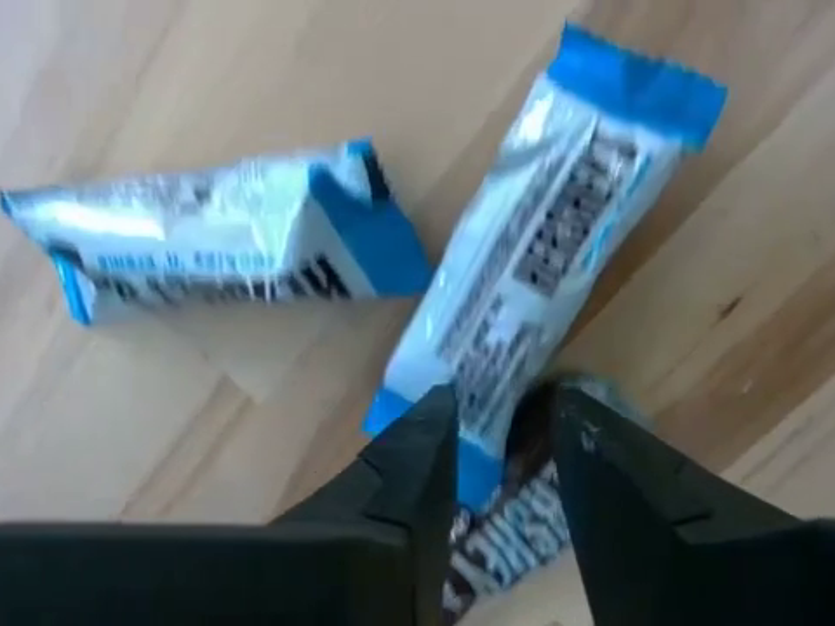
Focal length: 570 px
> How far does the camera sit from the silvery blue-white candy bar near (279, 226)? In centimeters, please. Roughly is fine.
11 centimeters.
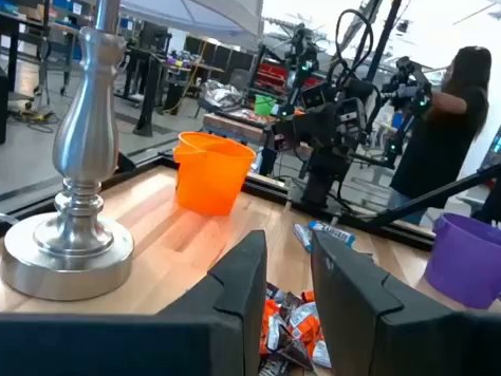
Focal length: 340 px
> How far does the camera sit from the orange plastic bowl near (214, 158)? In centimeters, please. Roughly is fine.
59 centimeters.
